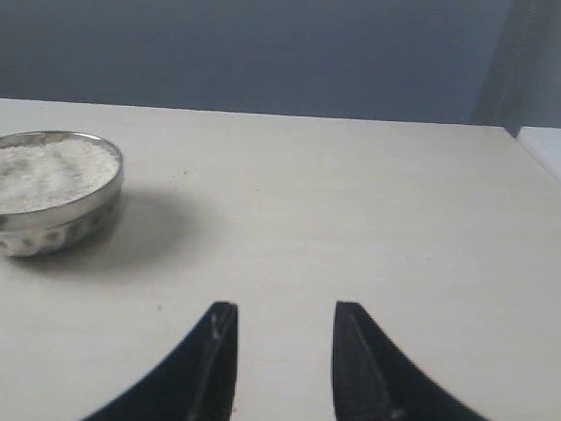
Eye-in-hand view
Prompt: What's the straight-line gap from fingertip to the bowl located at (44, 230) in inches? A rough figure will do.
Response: 12 inches.

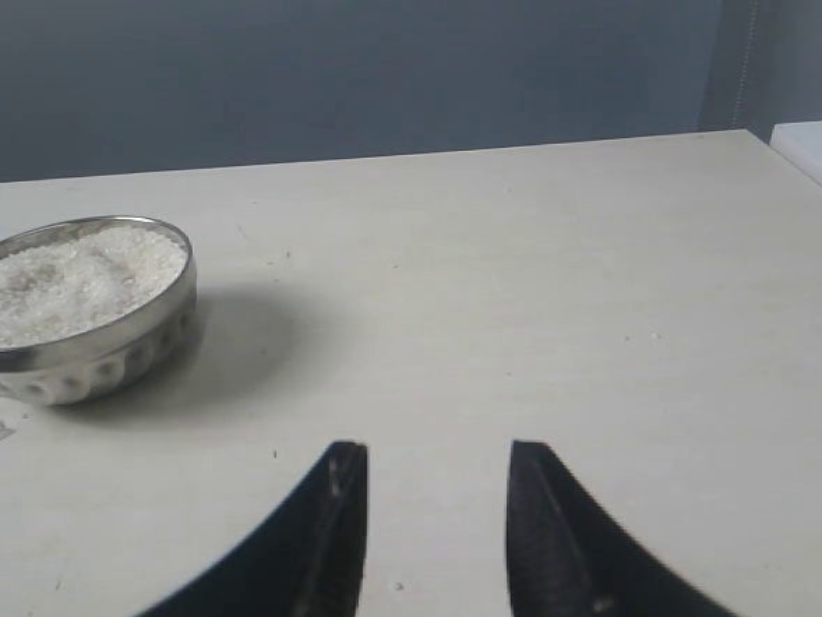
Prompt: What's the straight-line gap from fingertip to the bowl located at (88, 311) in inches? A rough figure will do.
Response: 12 inches.

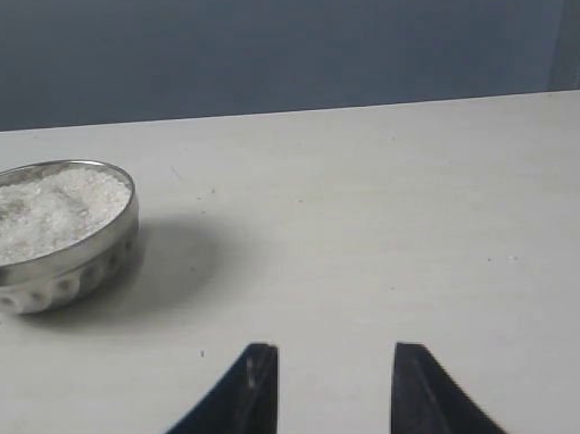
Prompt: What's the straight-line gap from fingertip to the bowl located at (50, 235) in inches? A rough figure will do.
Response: 13 inches.

